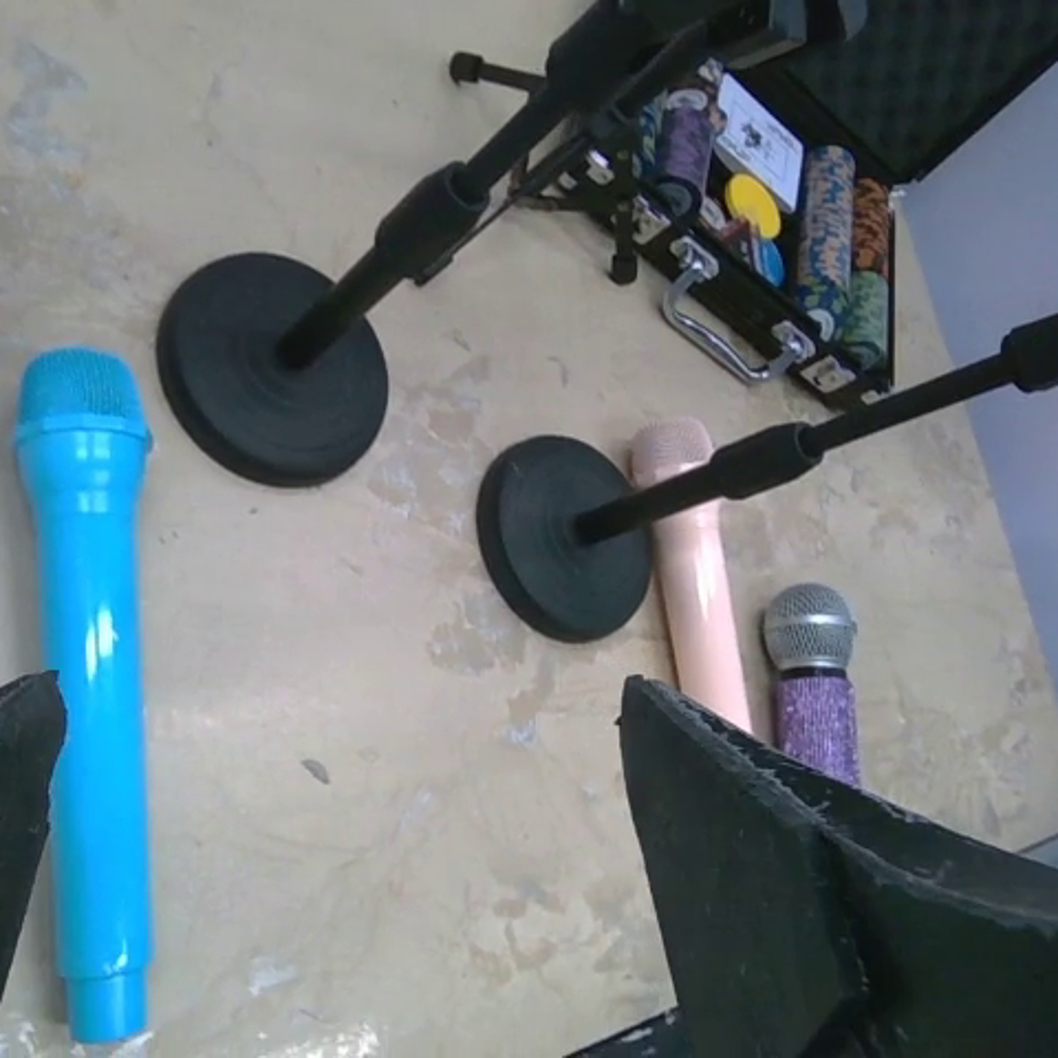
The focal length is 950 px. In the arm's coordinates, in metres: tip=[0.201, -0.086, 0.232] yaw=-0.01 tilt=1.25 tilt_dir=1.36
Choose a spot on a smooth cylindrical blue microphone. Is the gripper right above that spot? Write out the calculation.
Smooth cylindrical blue microphone: pixel (82, 435)
Going straight down, the gripper lands at: (26, 797)
Gap right in the picture: about -0.006 m (as if seen from straight overhead; perspective puts the point's pixel right of the landing spot)
Gap up in the picture: about 0.117 m
Picture right, in the arm's axes = (cos(yaw), sin(yaw)) = (cos(-0.01), sin(-0.01)) = (1.000, -0.010)
Picture up, in the arm's axes = (-sin(yaw), cos(yaw)) = (0.010, 1.000)
Move = gap right * picture right + gap up * picture up = -0.006 * (1.000, -0.010) + 0.117 * (0.010, 1.000) = (-0.005, 0.117) m
Goal = tip + move = (0.201, -0.086) + (-0.005, 0.117) = (0.196, 0.031) m
Distance to move = sqrt((-0.005)^2 + 0.117^2) = 0.117 m
Lined up (within 0.02 m)? 0.117 >= 0.02, so no
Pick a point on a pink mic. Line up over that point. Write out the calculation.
Pink mic: pixel (671, 446)
Going straight down, the gripper lands at: (26, 797)
Gap right in the picture: about 0.301 m
Gap up in the picture: about 0.195 m
Picture right, in the arm's axes = (cos(yaw), sin(yaw)) = (cos(-0.01), sin(-0.01)) = (1.000, -0.010)
Picture up, in the arm's axes = (-sin(yaw), cos(yaw)) = (0.010, 1.000)
Move = gap right * picture right + gap up * picture up = 0.301 * (1.000, -0.010) + 0.195 * (0.010, 1.000) = (0.303, 0.192) m
Goal = tip + move = (0.201, -0.086) + (0.303, 0.192) = (0.504, 0.106) m
Distance to move = sqrt(0.303^2 + 0.192^2) = 0.359 m
Already lined up (within 0.02 m)? 0.359 >= 0.02, so no
